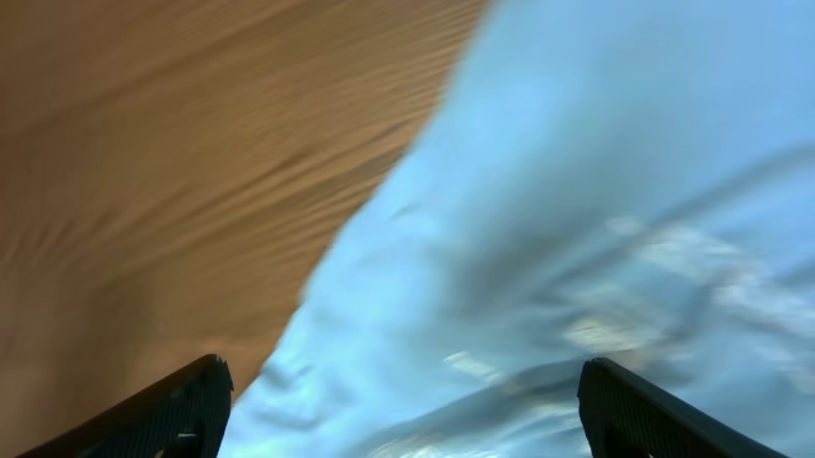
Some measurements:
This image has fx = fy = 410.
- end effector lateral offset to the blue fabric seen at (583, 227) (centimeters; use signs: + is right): 10
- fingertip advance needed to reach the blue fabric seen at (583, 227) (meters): 0.14
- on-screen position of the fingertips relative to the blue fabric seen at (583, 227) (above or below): below
